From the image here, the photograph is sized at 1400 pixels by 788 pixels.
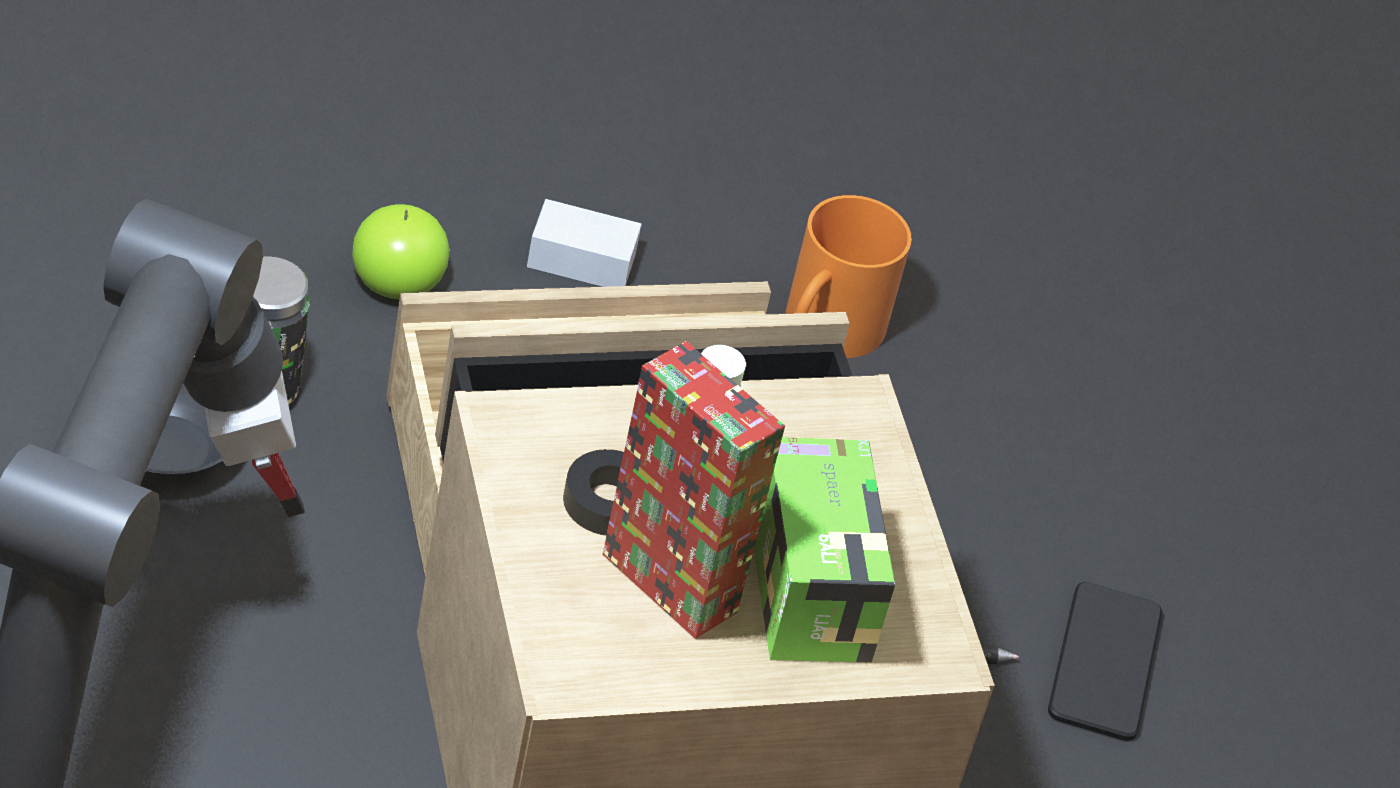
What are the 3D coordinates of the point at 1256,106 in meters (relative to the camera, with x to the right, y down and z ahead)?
(0.510, -0.264, 3.142)

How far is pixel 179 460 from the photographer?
261.8 cm

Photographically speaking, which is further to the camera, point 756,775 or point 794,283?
point 794,283

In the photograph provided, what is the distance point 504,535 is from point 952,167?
868mm

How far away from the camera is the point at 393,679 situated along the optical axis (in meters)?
2.507

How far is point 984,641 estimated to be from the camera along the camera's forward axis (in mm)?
2626

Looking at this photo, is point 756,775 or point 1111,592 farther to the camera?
point 1111,592

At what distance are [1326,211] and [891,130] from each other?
15.56 inches

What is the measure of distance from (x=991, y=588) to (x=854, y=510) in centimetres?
45.7

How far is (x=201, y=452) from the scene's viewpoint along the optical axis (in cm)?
262.8

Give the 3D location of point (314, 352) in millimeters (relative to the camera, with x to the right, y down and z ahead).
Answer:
(-307, -33, 2728)

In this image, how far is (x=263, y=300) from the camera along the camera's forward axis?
258.5cm

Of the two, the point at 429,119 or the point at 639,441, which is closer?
the point at 639,441

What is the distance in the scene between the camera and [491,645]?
227.1 cm

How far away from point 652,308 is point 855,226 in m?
0.241

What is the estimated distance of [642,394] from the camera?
2.164 meters

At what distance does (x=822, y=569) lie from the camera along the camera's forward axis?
219.2 cm
